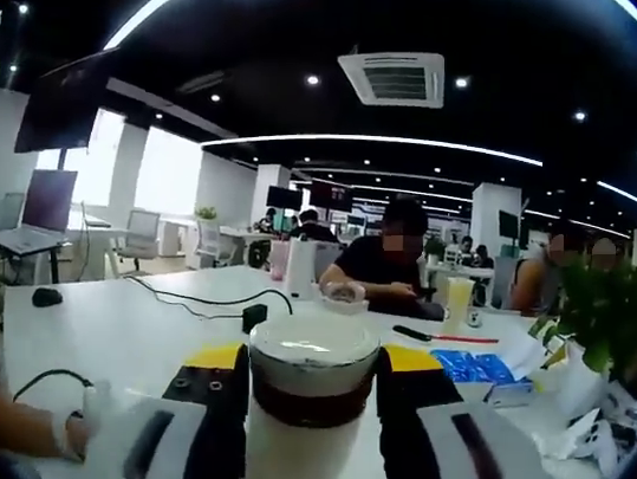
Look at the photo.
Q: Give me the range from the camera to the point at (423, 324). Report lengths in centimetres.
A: Approximately 74.7 cm
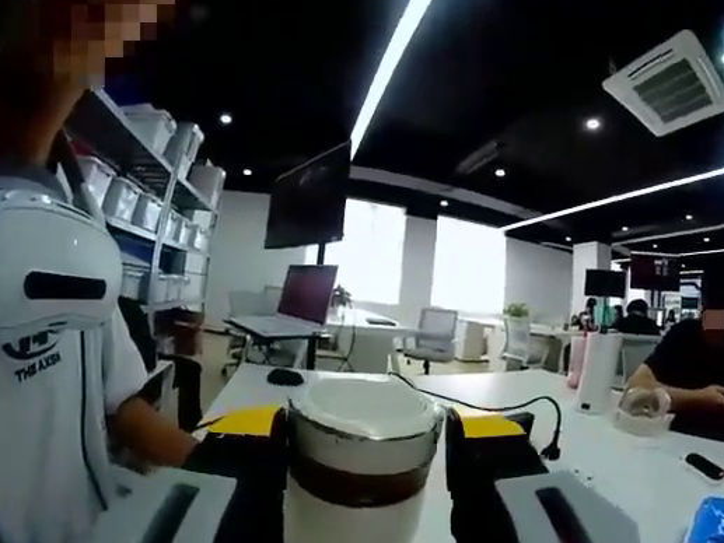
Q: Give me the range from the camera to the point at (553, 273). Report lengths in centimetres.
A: Approximately 541.6 cm
